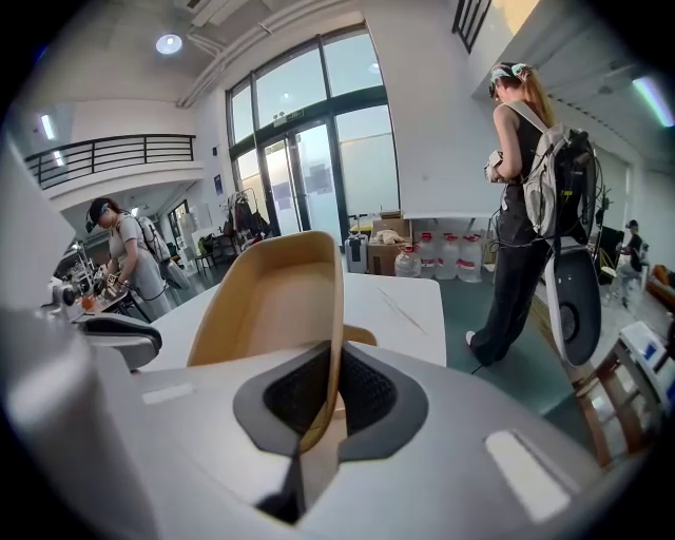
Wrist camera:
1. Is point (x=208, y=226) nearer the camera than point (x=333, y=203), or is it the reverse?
point (x=333, y=203)
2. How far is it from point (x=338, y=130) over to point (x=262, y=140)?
about 1.66 m
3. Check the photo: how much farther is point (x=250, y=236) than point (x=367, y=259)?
about 1.59 m
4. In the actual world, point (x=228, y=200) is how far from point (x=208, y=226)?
about 1.43 m
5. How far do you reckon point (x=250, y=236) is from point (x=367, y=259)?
about 2.91 m
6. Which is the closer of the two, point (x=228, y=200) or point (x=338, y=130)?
point (x=338, y=130)
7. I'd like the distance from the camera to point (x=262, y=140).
about 2.67 m
